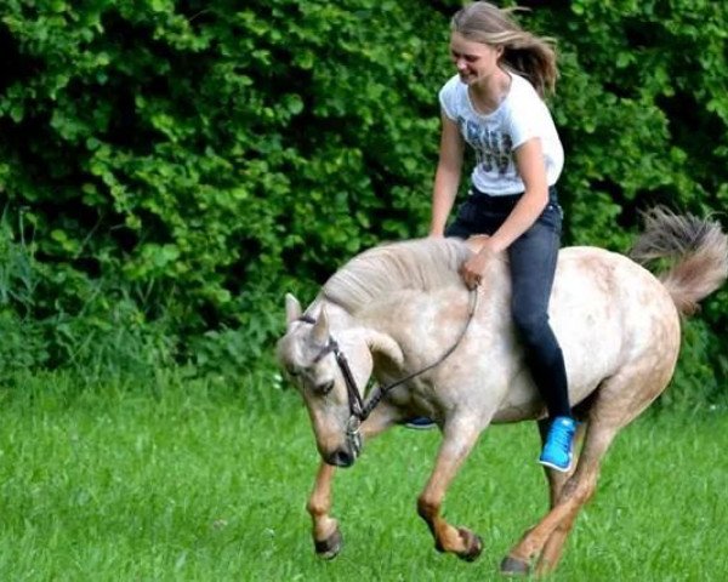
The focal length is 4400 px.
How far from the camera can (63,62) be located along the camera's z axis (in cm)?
2534

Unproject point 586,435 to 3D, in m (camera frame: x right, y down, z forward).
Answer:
(0.95, 0.62, 18.71)

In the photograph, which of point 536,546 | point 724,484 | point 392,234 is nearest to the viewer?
point 536,546

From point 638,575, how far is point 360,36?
9.35 m

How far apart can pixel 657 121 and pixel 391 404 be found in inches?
450

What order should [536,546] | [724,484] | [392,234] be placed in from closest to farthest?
[536,546]
[724,484]
[392,234]

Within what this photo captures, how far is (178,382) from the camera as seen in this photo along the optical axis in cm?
2586

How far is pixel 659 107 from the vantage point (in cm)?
2959

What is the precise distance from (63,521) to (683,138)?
1242cm

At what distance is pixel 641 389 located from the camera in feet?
61.5

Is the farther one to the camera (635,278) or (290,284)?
(290,284)

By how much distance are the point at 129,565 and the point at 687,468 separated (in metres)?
9.32

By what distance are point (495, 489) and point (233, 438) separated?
1.89 metres

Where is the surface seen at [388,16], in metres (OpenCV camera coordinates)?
(0.15, -1.69, 27.08)

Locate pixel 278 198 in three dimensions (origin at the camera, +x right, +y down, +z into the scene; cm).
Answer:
(-53, -57, 2706)

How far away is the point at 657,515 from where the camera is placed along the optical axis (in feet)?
69.2

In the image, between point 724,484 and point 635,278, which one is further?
point 724,484

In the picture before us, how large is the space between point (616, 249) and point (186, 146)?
10.8ft

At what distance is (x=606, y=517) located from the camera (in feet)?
68.7

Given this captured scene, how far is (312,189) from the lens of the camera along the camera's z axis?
27341 mm

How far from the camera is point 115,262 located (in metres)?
26.4

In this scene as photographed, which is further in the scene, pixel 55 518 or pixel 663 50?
pixel 663 50

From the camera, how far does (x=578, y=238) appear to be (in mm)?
28297
